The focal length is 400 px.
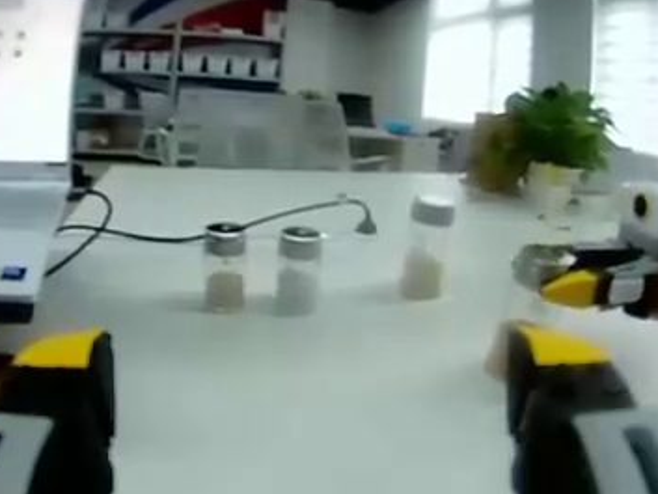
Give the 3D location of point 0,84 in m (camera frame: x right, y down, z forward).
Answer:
(-0.372, -0.159, 0.294)

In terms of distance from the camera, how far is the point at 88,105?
4.126 m

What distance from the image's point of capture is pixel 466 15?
3.290m

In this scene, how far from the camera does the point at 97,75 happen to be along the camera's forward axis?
13.366 ft

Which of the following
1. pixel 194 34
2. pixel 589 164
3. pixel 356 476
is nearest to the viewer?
pixel 356 476

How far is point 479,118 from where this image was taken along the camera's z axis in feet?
3.998

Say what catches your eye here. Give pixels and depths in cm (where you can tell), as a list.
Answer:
- white table (319,431): 27.3 cm
- black cable (265,222)

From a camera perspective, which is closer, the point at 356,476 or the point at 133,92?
the point at 356,476

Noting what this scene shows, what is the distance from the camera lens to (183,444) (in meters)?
0.237

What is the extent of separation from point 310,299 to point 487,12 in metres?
3.772

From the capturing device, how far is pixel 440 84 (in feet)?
12.718

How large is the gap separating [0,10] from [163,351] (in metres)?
0.431

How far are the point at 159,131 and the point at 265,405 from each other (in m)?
2.819

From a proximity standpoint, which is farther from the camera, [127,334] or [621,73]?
[621,73]

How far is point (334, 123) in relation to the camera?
2.149 metres

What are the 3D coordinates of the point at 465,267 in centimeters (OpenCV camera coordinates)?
(21.7, 3.9, 60.1)

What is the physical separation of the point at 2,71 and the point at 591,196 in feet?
5.625

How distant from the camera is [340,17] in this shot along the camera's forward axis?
4752 mm
